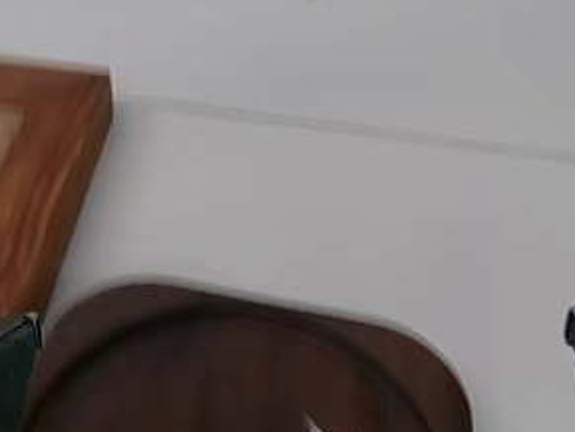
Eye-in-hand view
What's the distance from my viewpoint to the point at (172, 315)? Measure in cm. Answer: 17.0 cm
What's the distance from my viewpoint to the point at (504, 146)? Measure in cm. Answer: 24.4 cm
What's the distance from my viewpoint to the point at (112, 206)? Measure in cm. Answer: 20.5 cm
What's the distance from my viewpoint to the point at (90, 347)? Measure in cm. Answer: 16.1 cm
